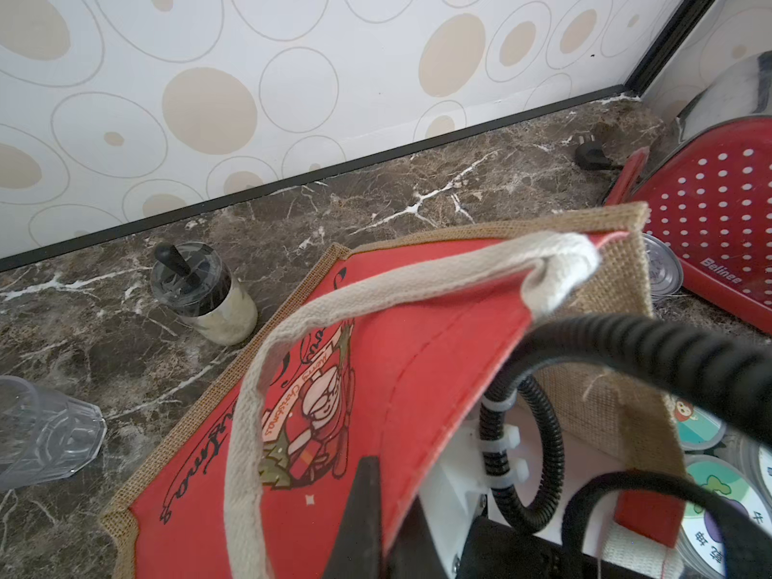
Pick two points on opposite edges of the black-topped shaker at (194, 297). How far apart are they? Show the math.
Actual size ≈ 6.1 cm
Edges: (176, 317), (226, 266)
Size in the image = √((226 − 176)² + (317 − 266)²) = 71 px
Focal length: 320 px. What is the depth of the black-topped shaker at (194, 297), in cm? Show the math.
Distance = focal length × actual size ÷ size in the image = 320 × 6.1 ÷ 71 = 27.5 cm
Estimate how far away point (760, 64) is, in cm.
35.1
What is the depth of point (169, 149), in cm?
40.9
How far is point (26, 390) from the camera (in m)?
0.273
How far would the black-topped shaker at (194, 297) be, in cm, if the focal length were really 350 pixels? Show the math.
Distance = focal length × actual size ÷ size in the image = 350 × 6.1 ÷ 71 = 30.1 cm
